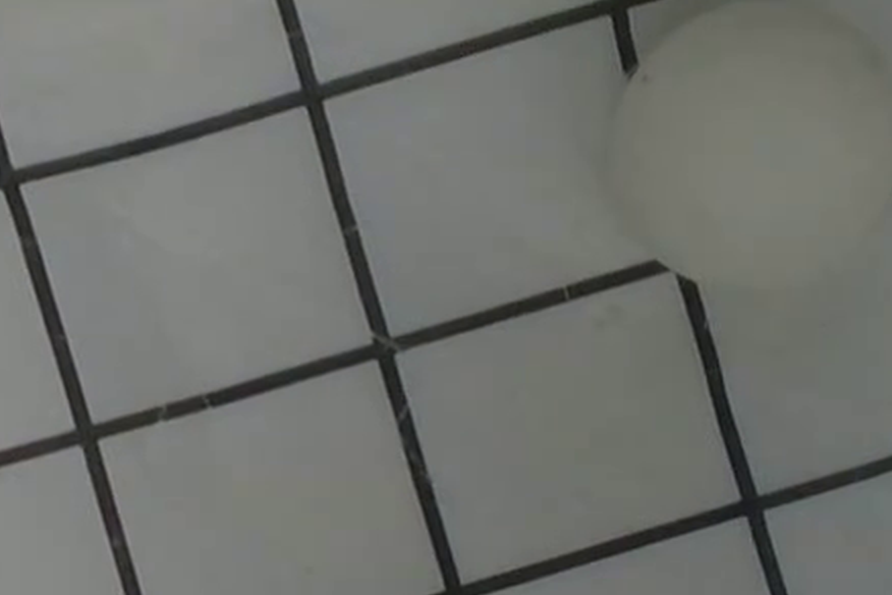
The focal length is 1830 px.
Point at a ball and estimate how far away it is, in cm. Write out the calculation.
Location: (760, 133)
Endpoints: (759, 1), (759, 284)
Apparent size = 284 − 1 = 283 px
Actual size ≈ 3.9 cm
Depth = focal length × actual size / apparent size = 1830 × 3.9 / 283 = 25.2 cm
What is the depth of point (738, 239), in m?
0.256
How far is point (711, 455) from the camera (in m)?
0.283
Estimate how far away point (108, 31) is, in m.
0.275
